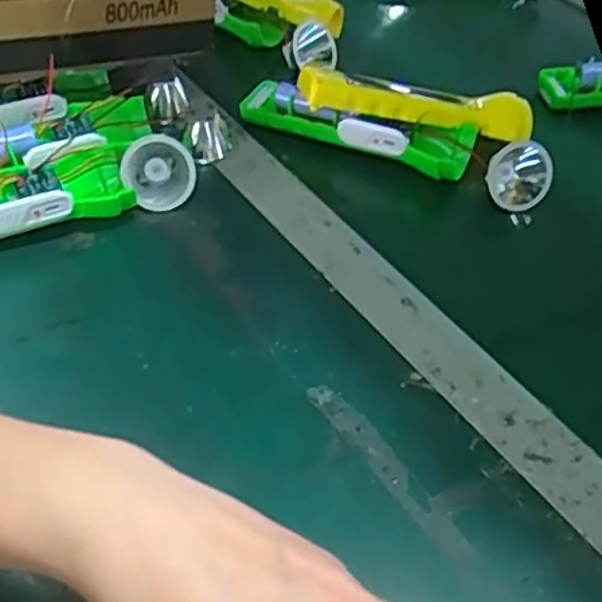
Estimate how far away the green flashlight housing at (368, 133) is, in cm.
52.9
